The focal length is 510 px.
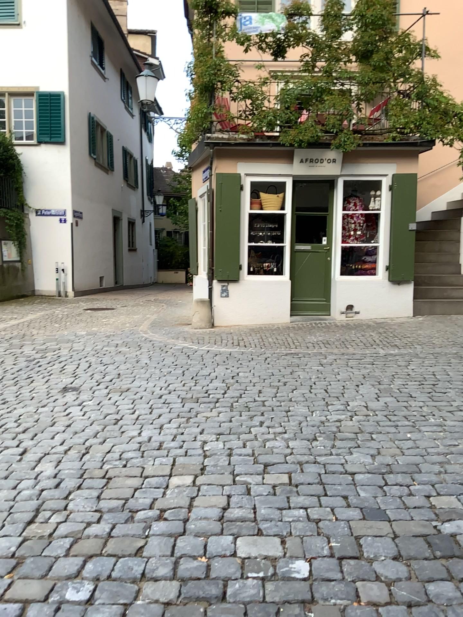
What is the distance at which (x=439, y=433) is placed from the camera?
353 centimetres

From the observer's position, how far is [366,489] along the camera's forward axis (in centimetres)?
279

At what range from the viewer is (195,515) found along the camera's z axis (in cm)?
255

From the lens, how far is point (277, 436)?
356cm

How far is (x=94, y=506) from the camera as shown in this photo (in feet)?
8.76

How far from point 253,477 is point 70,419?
1742mm

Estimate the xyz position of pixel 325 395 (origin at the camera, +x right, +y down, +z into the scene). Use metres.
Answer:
(0.81, 0.78, 4.48)

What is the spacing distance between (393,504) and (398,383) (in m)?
2.28

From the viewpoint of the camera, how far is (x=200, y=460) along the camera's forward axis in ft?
10.5

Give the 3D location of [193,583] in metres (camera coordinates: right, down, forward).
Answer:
(-0.16, 1.11, 2.05)

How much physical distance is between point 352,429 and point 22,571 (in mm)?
2318

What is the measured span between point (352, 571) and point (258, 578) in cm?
39

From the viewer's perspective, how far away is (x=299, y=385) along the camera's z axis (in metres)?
4.79

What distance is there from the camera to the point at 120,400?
4449 millimetres

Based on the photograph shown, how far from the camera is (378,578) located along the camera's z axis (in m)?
2.06

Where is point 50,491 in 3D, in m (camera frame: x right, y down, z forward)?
(-1.01, 1.03, 2.84)
